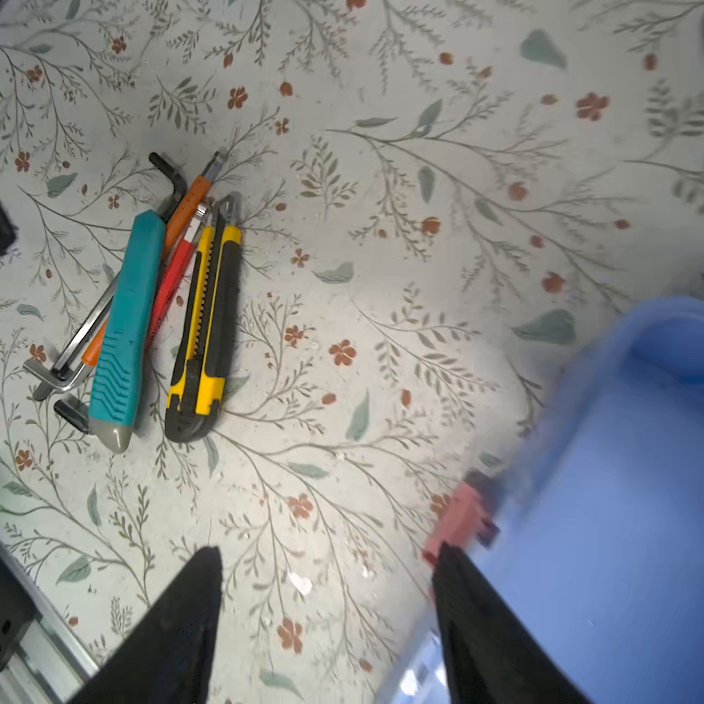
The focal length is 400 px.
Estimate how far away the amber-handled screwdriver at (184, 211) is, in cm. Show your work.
Actual span ~ 7.5 cm
Opposite edges: (164, 245), (221, 153)
Apparent span = sqrt((221 - 164)**2 + (245 - 153)**2) = 108 px
Depth = focal length * actual span / apparent span = 400 * 7.5 / 108 = 27.8 cm
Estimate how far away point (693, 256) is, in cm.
21.2
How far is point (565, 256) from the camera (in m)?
0.228
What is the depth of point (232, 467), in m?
0.270
